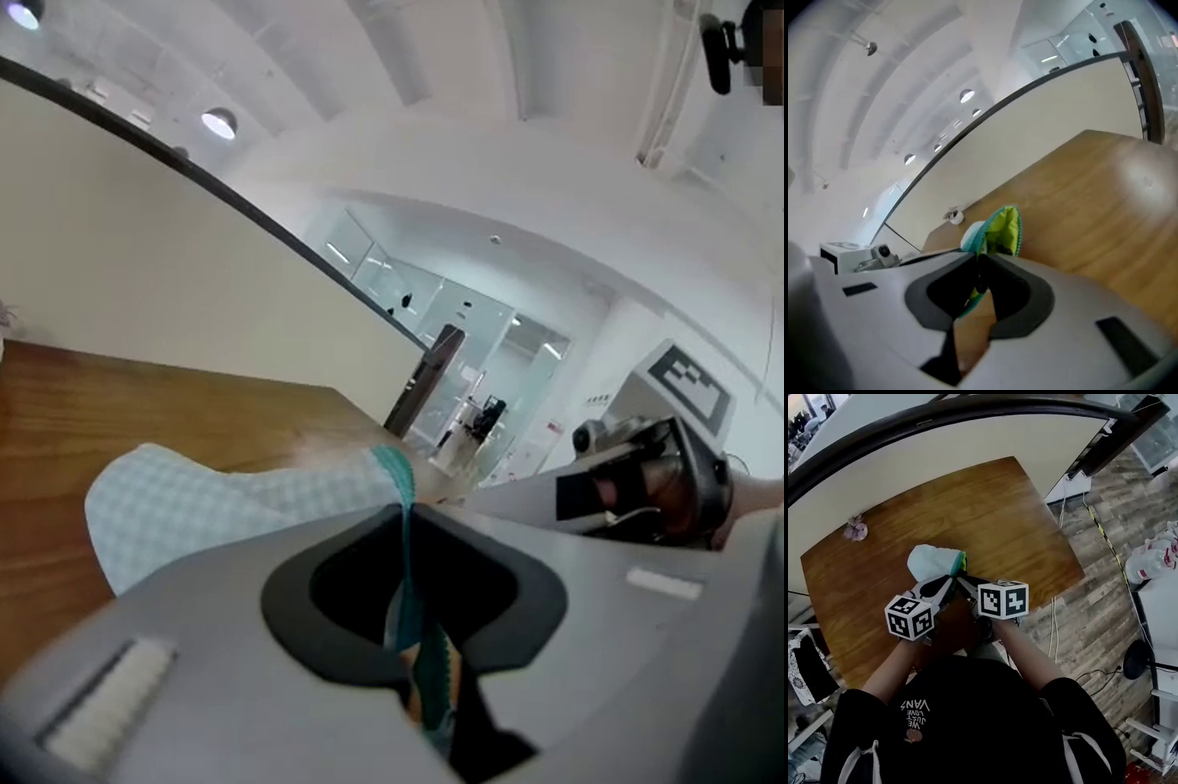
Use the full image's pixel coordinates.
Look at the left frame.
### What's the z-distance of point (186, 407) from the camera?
0.269 meters.

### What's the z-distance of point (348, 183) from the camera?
2.227 meters.

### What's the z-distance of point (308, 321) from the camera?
0.513 meters.

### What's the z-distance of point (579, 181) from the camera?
1.285 meters.

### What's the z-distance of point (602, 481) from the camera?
0.085 meters.

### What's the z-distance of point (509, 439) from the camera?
3.396 meters.

